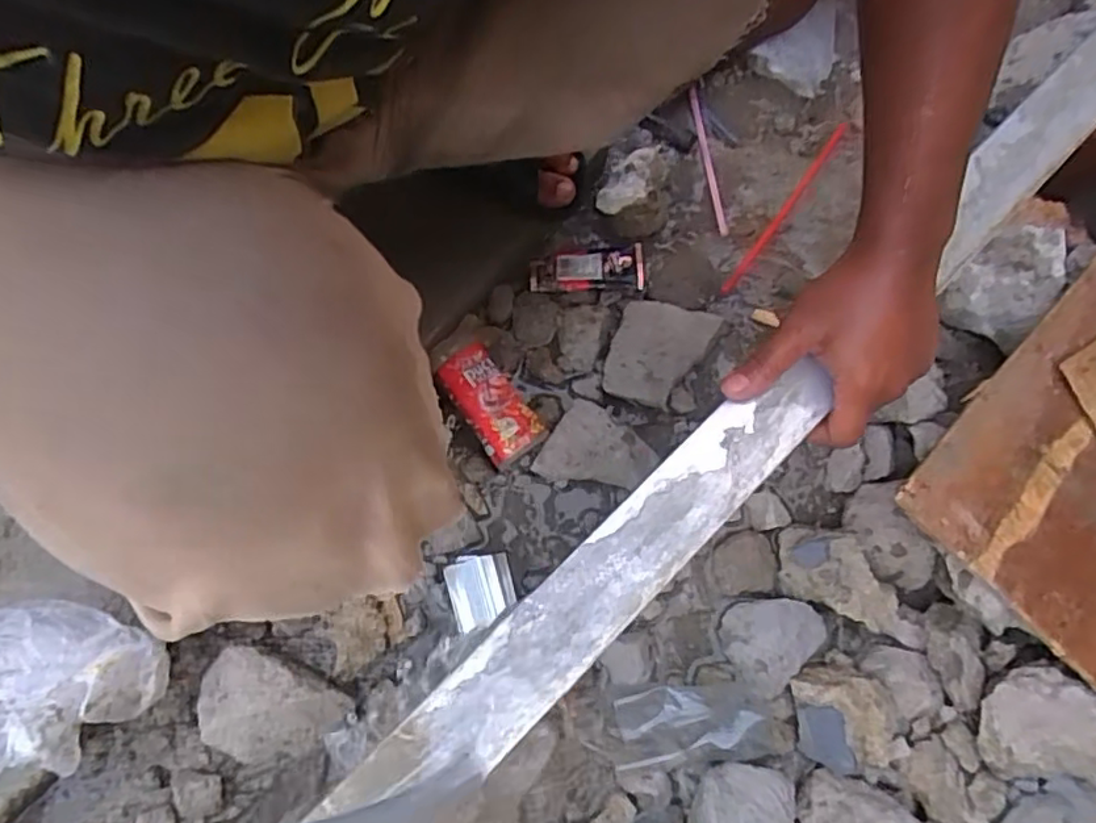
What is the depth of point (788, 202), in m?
0.77
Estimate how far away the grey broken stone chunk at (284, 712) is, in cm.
58.8
